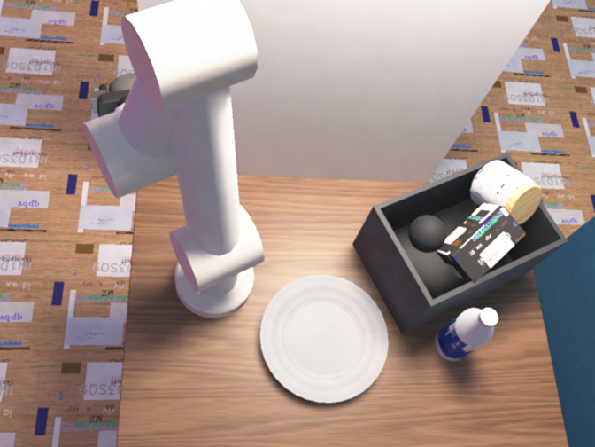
From where the picture was taken, the plate at 324,338 is about 1187 mm away.
Looking through the camera, the bottle at 466,333 is about 1094 mm away.
From the lens, the ball at 427,233 is about 1110 mm away.
